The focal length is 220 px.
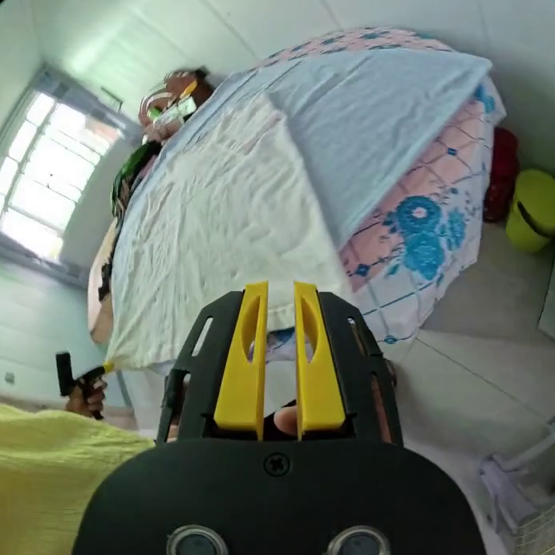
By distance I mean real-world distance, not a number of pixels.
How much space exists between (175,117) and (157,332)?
88.95 inches

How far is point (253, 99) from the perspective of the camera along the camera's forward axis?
0.594 meters

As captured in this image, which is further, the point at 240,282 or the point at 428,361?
the point at 428,361

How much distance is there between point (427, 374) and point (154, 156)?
260.9cm

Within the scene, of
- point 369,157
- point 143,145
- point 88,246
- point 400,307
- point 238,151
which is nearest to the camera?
point 400,307

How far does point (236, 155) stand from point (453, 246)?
0.504m

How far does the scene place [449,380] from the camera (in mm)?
771

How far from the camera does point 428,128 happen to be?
0.249 m

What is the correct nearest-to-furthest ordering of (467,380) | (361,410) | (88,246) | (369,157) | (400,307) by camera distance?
(361,410) → (400,307) → (369,157) → (467,380) → (88,246)

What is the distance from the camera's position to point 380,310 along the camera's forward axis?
8.96 inches

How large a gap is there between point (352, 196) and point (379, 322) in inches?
6.59

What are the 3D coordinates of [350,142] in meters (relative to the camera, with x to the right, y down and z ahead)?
(0.119, -0.224, 0.323)

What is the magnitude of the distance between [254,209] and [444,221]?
296 millimetres

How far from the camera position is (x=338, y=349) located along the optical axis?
0.078 m

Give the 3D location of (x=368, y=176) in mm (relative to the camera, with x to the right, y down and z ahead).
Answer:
(125, -141, 281)

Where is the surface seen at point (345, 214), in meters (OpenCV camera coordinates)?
(0.088, -0.083, 0.279)

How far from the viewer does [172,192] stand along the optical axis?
704 mm

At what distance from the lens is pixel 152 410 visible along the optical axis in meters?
1.938

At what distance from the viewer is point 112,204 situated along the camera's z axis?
1.906m

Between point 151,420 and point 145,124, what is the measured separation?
153.64 inches

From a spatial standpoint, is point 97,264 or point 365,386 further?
point 97,264

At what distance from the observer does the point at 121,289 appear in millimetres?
704

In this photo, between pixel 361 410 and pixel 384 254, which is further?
pixel 384 254
